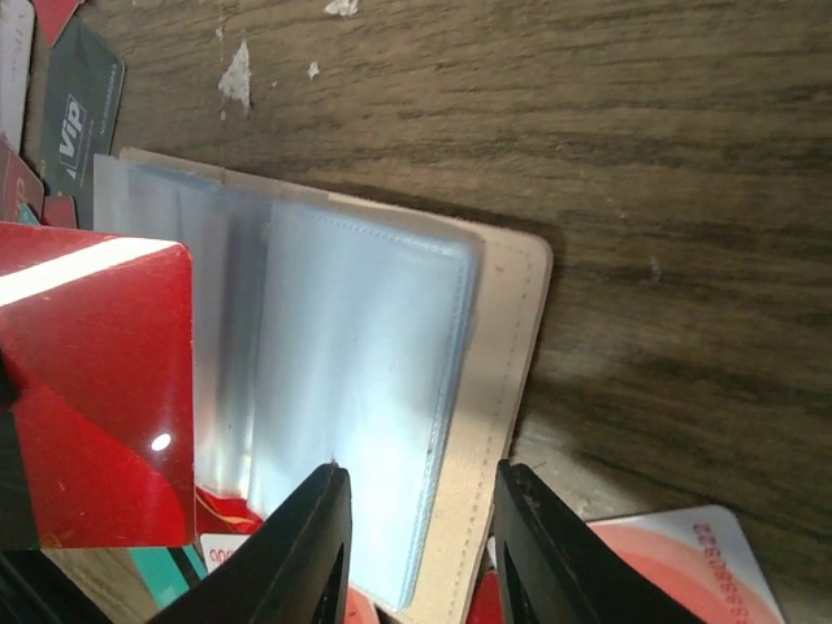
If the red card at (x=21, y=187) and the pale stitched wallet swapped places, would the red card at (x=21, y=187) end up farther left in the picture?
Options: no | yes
no
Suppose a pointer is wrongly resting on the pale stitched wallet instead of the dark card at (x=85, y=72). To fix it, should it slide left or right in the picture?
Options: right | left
left
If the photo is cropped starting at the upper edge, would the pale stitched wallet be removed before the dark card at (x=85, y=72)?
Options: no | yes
no
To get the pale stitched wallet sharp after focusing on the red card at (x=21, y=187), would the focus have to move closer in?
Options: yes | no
yes
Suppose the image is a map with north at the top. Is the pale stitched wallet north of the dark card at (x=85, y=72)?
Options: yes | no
no
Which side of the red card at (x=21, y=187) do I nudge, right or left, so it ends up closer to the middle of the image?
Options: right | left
left
